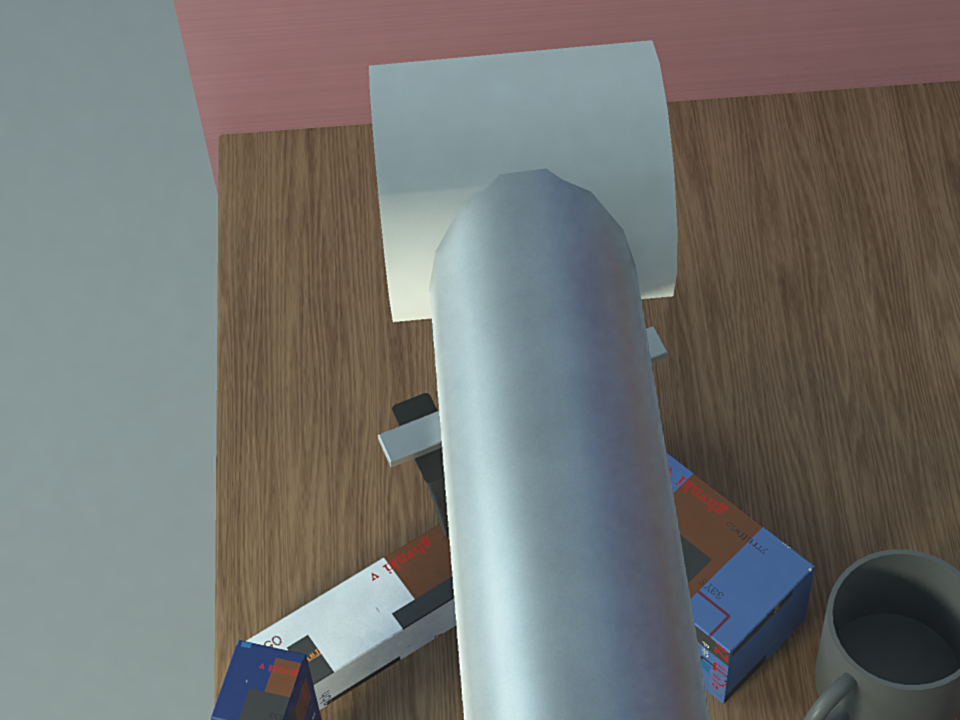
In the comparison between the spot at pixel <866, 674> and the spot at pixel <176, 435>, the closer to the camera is the spot at pixel <866, 674>.
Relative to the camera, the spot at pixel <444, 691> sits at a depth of 1.28 m.
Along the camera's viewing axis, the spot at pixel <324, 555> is 1.33 m out.
